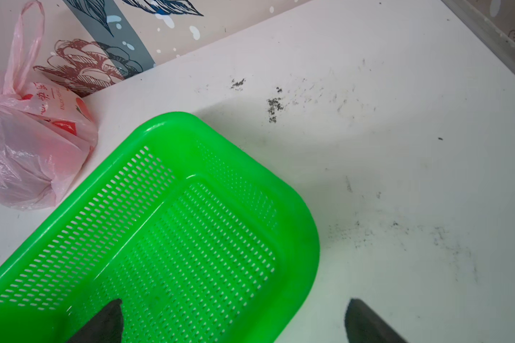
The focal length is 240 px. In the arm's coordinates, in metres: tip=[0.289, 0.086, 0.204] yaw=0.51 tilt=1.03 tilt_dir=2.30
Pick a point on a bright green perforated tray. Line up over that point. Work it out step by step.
Bright green perforated tray: at (182, 231)
Going straight down, the gripper lands at: (281, 318)
Offset right in the image ≈ -0.145 m
Offset up in the image ≈ 0.102 m
Image right, in the arm's axes = (cos(yaw), sin(yaw)) = (cos(0.51), sin(0.51)) = (0.873, 0.488)
Image up, in the arm's axes = (-sin(yaw), cos(yaw)) = (-0.488, 0.873)
Move = offset right × image right + offset up × image up = -0.145 × (0.873, 0.488) + 0.102 × (-0.488, 0.873) = (-0.176, 0.018) m
New position = tip + move = (0.289, 0.086) + (-0.176, 0.018) = (0.113, 0.104) m
Length of the move = √((-0.176)² + 0.018²) = 0.177 m
Lined up already (within 0.02 m)? 0.177 ≥ 0.02, so no
